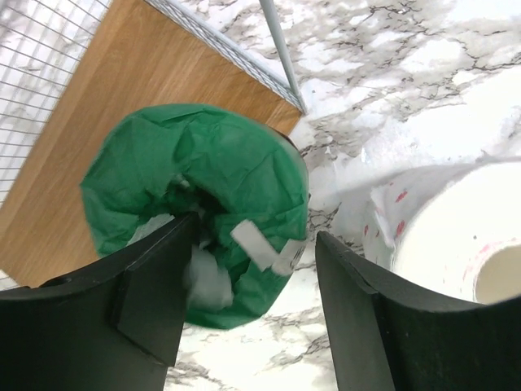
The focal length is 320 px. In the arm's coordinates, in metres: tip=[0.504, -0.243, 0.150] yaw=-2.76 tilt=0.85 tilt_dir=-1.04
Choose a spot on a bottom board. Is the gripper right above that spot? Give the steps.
Bottom board: pixel (98, 122)
Going straight down, the gripper lands at: (248, 239)
Offset right in the image ≈ -0.162 m
Offset up in the image ≈ 0.082 m
Image right, in the arm's axes = (cos(yaw), sin(yaw)) = (cos(-2.76), sin(-2.76)) = (-0.928, -0.372)
Image up, in the arm's axes = (-sin(yaw), cos(yaw)) = (0.372, -0.928)
Move = offset right * image right + offset up * image up = -0.162 * (-0.928, -0.372) + 0.082 * (0.372, -0.928) = (0.181, -0.016) m
Target = tip + move = (0.504, -0.243) + (0.181, -0.016) = (0.685, -0.259) m
Length of the move = sqrt(0.181^2 + (-0.016)^2) = 0.182 m
Lined up (within 0.02 m)? 0.182 >= 0.02, so no
